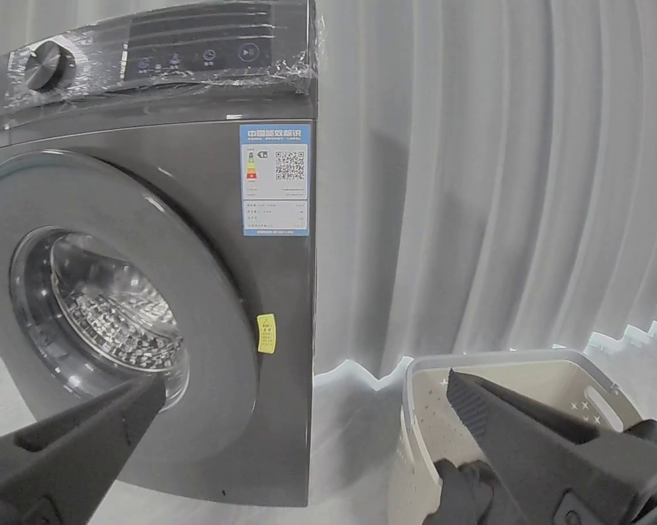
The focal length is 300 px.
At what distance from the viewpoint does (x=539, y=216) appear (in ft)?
2.427

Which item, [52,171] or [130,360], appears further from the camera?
[130,360]

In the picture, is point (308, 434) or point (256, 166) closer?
point (256, 166)

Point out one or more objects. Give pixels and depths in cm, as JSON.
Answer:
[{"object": "grey washing machine", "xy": [208, 164], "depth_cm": 26.8}]

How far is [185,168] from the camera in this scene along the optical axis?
268 mm

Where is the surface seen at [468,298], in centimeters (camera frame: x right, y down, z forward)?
(39.3, 10.6, 81.9)

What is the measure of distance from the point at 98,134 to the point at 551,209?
1.001m

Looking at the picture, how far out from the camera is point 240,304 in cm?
29.8

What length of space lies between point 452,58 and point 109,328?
3.124ft

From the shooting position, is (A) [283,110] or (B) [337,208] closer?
(A) [283,110]

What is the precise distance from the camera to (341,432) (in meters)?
0.750

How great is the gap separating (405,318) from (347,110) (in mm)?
590

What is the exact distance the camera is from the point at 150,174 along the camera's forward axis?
0.268 m

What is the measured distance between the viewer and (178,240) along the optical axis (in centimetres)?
25.8

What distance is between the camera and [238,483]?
0.487 metres

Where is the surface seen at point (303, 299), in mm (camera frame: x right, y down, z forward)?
(-28, 41, 335)

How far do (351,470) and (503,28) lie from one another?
43.27 inches

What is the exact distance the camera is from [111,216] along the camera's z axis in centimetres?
25.7
